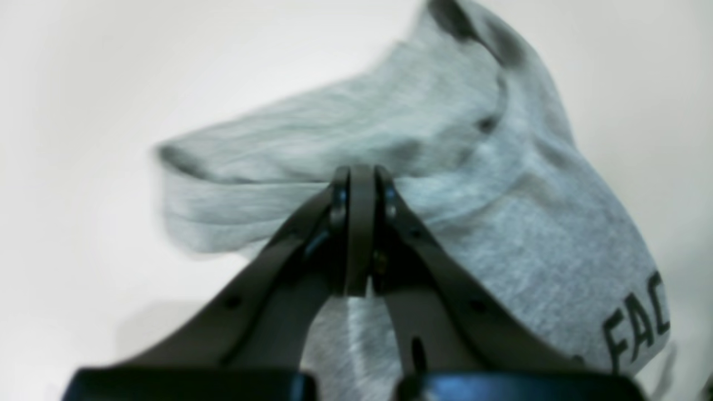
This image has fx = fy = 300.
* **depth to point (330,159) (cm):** 16.9
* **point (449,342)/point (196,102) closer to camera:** point (449,342)
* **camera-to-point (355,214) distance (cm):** 9.7
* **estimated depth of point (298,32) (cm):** 18.2
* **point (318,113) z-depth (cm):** 17.4
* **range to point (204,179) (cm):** 16.3
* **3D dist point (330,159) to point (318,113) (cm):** 2.9
